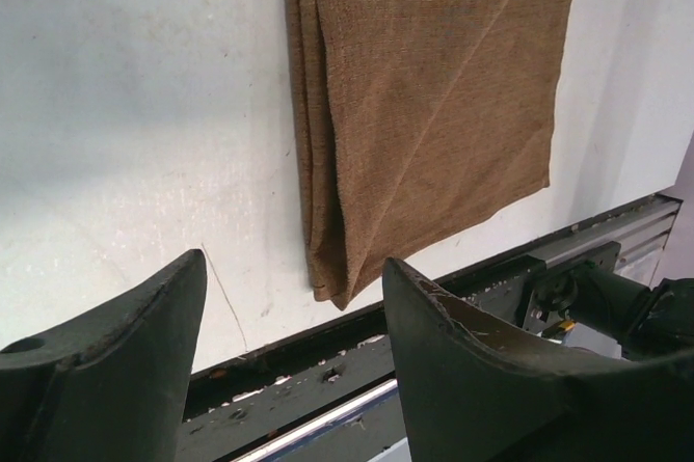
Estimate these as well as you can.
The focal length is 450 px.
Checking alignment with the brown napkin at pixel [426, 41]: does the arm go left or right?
Right
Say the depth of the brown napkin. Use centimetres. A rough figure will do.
24cm
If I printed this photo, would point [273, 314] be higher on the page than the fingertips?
No
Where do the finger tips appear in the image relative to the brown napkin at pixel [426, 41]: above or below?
Below
